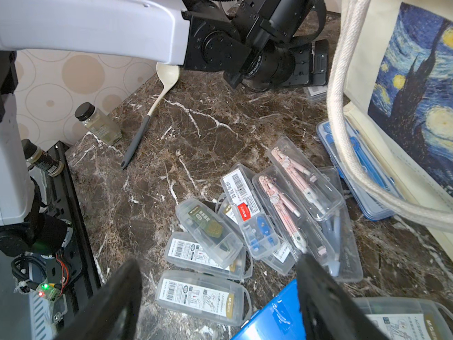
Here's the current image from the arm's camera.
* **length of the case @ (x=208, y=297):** 0.135m.
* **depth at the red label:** 0.329m.
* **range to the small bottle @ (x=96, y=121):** 0.526m.
